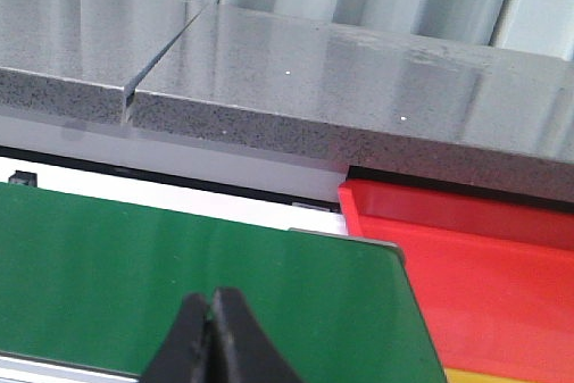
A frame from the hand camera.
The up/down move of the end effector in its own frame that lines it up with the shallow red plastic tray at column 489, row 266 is 17.0 centimetres down.
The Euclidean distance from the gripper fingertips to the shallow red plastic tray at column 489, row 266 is 44.8 centimetres.
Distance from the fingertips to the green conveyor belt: 20.2 centimetres.
